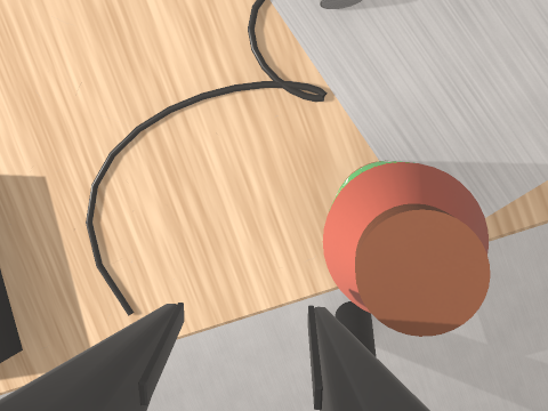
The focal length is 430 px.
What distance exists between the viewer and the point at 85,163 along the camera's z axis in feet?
0.790

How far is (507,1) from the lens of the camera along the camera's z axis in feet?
0.634

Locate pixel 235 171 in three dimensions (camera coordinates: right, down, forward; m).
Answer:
(-0.020, -0.018, 0.226)

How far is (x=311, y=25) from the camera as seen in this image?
0.210 meters

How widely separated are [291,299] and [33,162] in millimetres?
165

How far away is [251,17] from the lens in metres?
0.212

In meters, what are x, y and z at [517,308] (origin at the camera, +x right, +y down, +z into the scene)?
(0.561, 0.238, 0.972)

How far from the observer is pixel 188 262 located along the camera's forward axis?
0.236m

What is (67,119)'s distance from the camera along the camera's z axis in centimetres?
24.0

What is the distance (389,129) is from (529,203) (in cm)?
7.5

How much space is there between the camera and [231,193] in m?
0.227

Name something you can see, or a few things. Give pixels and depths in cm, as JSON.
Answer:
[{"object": "bottle", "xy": [409, 247], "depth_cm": 9.8}]

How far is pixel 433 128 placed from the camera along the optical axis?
20.5cm

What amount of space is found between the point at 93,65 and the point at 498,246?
966mm

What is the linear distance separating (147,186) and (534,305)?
1.015 metres
